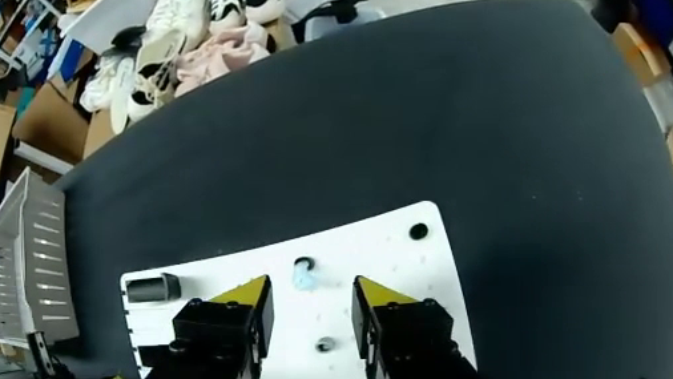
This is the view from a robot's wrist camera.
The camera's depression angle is 73°.
